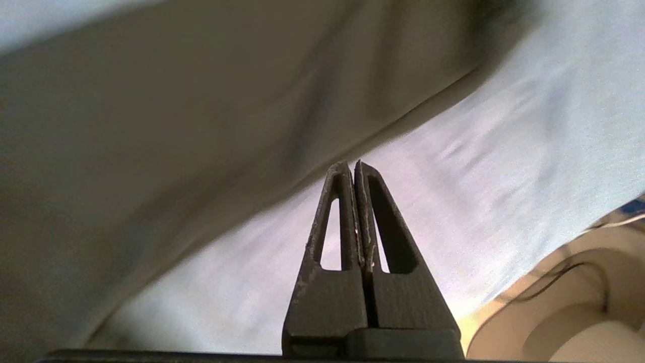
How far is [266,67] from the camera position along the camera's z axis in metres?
0.244

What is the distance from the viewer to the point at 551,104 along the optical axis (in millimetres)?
299

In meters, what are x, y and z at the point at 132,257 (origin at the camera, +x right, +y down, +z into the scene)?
(-0.159, 0.062, 0.267)

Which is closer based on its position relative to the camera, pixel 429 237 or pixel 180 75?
pixel 180 75

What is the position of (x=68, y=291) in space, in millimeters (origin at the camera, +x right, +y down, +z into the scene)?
(-207, 88, 259)

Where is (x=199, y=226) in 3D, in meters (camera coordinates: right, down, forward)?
(-0.104, 0.036, 0.269)

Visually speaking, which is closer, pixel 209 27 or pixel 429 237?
pixel 209 27

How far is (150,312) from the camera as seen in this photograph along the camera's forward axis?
282mm

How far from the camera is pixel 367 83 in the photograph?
10.30 inches

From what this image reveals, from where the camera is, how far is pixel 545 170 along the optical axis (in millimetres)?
312

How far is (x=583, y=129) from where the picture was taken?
30.6cm

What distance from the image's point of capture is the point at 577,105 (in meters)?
0.301

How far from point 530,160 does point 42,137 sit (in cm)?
41.5

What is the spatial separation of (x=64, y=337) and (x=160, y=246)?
10.9cm

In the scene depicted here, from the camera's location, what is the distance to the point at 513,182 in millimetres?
312

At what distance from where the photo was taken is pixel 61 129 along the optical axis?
23.8 cm

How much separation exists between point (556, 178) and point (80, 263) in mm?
439

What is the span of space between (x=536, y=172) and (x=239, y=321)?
31.7 centimetres

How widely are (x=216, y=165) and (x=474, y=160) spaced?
232 mm

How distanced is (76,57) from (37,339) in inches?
8.75
